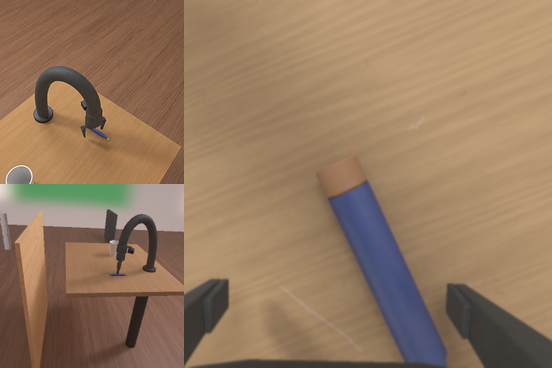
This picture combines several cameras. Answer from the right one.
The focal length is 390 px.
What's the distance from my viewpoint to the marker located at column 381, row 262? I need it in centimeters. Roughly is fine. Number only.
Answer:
14
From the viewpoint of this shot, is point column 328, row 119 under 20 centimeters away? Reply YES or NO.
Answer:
YES.
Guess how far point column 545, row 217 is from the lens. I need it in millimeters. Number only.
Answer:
163
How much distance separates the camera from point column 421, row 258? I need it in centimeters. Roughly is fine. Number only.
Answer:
16
